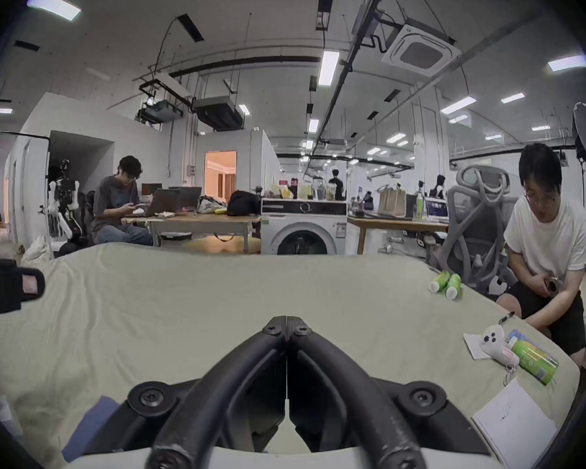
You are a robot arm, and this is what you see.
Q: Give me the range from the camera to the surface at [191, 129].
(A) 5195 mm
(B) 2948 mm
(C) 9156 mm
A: (A)
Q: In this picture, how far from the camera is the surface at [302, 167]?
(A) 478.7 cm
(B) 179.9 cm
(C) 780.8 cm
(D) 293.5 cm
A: (C)
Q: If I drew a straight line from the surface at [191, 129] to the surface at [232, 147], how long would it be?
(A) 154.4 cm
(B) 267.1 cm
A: (A)
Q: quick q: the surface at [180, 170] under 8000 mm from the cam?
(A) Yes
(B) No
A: (A)
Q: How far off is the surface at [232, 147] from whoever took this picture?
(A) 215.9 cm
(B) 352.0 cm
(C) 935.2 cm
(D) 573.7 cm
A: (D)
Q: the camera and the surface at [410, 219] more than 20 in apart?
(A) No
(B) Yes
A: (B)
